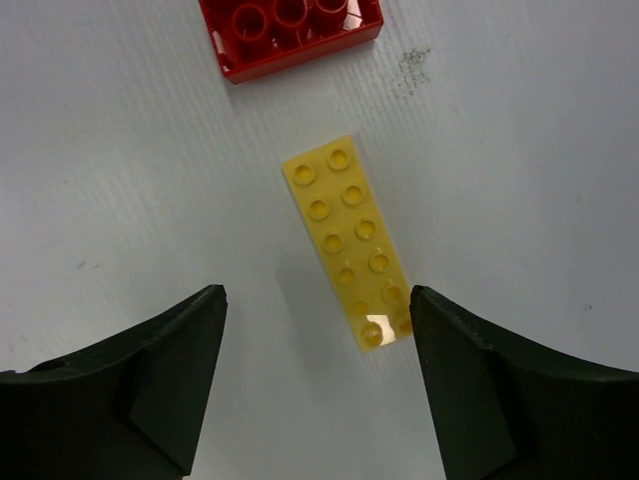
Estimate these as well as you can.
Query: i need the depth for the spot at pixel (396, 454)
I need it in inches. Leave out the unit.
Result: 8.0
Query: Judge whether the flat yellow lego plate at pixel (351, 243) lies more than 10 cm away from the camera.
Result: Yes
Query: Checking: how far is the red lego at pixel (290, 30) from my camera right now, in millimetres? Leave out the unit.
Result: 146
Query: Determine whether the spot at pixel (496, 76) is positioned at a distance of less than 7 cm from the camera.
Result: No
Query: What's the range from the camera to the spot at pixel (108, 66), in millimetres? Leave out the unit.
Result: 169
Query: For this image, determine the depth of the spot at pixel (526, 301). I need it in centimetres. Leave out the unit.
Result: 18.7
